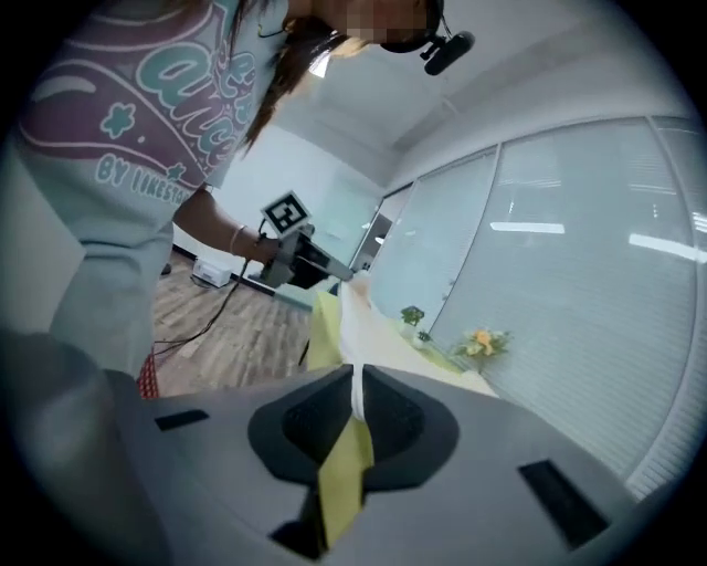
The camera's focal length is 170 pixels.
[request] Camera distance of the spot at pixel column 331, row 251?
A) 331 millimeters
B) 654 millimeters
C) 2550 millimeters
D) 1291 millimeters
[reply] C) 2550 millimeters
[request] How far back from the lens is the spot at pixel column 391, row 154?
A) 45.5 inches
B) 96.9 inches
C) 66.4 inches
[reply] B) 96.9 inches
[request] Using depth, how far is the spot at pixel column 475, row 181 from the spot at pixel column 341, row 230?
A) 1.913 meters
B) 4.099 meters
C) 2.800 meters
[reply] A) 1.913 meters
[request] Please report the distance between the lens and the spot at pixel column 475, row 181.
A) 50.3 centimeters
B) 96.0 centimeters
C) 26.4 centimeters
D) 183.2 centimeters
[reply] B) 96.0 centimeters
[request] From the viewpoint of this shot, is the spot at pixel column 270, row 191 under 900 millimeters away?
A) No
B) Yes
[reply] A) No
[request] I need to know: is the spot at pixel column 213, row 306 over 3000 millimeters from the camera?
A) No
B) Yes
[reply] A) No
